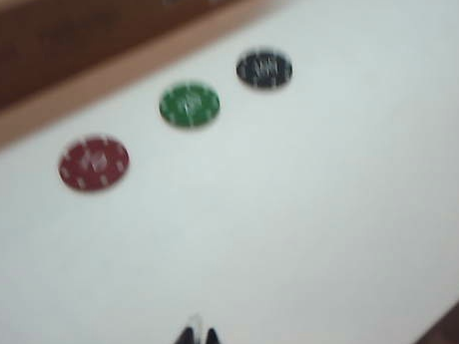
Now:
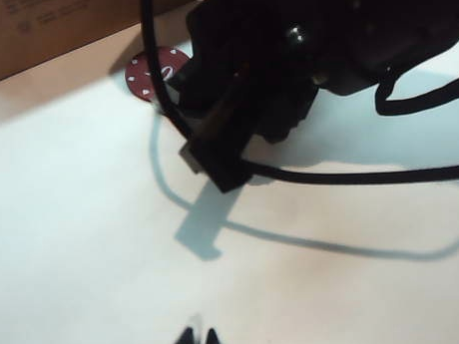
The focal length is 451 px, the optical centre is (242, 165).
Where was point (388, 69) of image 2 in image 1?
moved
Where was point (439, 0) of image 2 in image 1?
moved
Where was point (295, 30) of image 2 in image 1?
moved
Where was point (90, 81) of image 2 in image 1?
[3, 147]
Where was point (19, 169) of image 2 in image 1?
out of view
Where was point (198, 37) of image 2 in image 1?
moved
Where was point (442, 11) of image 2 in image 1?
moved
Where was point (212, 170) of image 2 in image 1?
moved
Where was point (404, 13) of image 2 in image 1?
moved
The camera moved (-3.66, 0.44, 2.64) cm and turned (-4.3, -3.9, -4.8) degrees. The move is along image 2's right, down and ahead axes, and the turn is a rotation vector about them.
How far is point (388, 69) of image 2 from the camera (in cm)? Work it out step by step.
Match in image 1: it moved, so can't triangulate
Depth ~ 16.0 cm
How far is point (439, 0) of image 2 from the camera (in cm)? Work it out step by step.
Match in image 1: it moved, so can't triangulate
Depth ~ 13.0 cm
